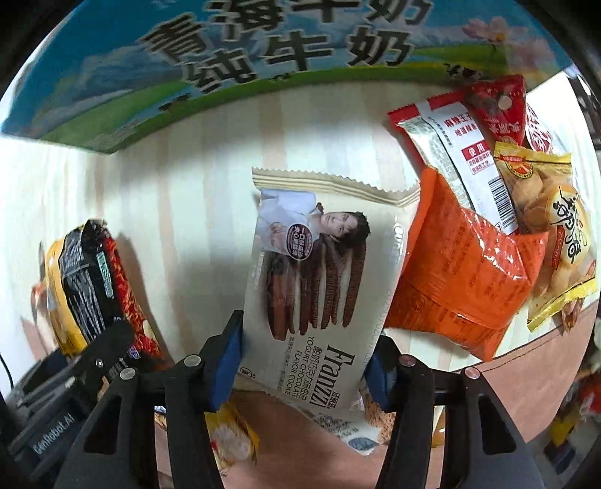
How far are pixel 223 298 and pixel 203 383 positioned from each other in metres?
0.080

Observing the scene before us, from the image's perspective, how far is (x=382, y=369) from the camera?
7.2 cm

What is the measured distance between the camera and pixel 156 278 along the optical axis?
0.144 m

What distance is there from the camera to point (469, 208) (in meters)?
0.114

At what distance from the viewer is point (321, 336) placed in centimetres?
8.8

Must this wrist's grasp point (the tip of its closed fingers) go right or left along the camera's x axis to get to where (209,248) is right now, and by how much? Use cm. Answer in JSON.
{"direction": "left", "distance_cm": 5.7}

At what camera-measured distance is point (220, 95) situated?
0.363ft

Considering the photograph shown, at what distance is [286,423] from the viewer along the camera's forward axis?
151mm

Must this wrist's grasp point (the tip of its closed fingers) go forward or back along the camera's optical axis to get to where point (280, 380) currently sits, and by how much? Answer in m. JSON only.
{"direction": "back", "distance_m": 0.034}

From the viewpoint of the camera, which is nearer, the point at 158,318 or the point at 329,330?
the point at 329,330

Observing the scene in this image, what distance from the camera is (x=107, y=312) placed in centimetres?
10.5

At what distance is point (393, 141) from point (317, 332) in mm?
116

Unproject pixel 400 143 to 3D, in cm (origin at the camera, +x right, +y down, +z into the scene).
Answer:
(6.3, -6.9, 12.0)

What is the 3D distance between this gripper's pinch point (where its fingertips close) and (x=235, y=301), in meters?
0.043

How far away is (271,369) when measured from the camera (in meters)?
0.097

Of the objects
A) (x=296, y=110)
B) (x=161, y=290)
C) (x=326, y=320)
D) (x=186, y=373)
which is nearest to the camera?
(x=186, y=373)

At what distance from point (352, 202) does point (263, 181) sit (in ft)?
0.125

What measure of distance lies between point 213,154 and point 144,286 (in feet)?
0.355

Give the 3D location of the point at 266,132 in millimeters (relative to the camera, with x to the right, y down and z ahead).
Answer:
(-20, -75, 126)

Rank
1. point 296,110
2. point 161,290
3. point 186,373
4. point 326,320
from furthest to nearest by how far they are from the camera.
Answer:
point 161,290, point 296,110, point 326,320, point 186,373

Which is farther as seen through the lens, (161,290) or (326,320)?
(161,290)

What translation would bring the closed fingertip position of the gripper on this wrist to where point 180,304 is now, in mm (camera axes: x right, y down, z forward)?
(-83, -2, 15)

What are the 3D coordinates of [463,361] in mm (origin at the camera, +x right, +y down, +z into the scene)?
(129, 82, 132)

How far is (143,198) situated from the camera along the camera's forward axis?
138mm

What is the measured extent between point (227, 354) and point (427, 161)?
144mm

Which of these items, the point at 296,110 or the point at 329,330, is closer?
the point at 329,330
